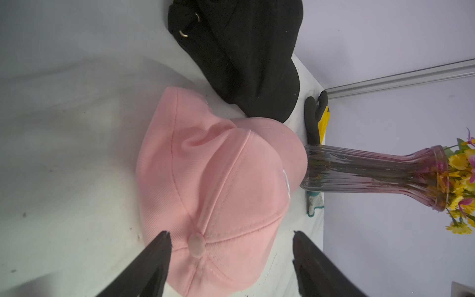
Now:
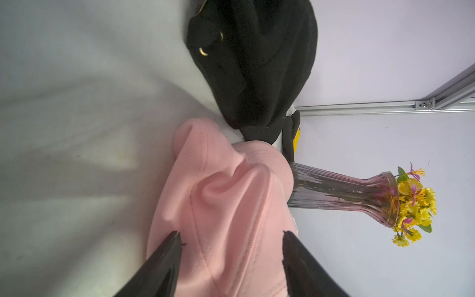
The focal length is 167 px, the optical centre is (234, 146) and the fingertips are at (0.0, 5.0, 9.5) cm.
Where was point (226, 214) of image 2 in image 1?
[201, 160]
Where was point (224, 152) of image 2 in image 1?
[196, 111]
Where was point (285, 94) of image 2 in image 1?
[262, 58]
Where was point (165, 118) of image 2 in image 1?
[153, 90]
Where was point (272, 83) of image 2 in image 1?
[237, 46]
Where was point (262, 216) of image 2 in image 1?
[233, 165]
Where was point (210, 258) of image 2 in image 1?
[184, 194]
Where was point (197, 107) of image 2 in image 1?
[186, 82]
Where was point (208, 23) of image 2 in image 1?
[181, 8]
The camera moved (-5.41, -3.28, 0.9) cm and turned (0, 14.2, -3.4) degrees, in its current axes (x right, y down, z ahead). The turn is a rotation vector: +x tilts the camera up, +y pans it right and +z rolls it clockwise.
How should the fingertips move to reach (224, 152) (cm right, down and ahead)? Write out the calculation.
In image 1: (196, 111)
Lens distortion: small
Without the rotation = (196, 111) rotated by (0, -14.2, 3.4) degrees = (151, 104)
Disparity in x = 151 − 224 = -73 px
Pixels from centre = 151 − 234 = -83 px
Depth = (focal length × move right − pixels from centre × move ahead) / disparity = (167 × (-5.41) − (-83) × 0.9) / (-73) = (-903.47 − (-74.7)) / (-73) = -828.77 / (-73) = 11.4 cm
Right of the camera = (x − centre x) × depth / focal length = (224 − 234) × 11.4 / 167 = -0.7 cm
Down from the camera = (y − centre y) × depth / focal length = (152 − 146) × 11.4 / 167 = 0.4 cm
Offset = (right, down, depth) − fingertips = (-0.7, 0.4, 11.4) − (0.0, 5.0, 9.5) = (-0.7, -4.6, 1.9) cm
Is that point where the fingertips would close? no
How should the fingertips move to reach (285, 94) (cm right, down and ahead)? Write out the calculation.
In image 1: (262, 58)
Lens distortion: small
Without the rotation = (262, 58) rotated by (0, -14.2, 3.4) degrees = (225, 60)
Disparity in x = 225 − 285 = -60 px
Pixels from centre = 225 − 234 = -9 px
Depth = (focal length × move right − pixels from centre × move ahead) / disparity = (167 × (-5.41) − (-9) × 0.9) / (-60) = (-903.47 − (-8.1)) / (-60) = -895.37 / (-60) = 14.9 cm
Right of the camera ≈ 4.6 cm
Down from the camera ≈ -4.4 cm
Offset = (right, down, depth) − fingertips = (4.6, -4.4, 14.9) − (0.0, 5.0, 9.5) = (4.6, -9.4, 5.4) cm
Is that point where the fingertips would close? no
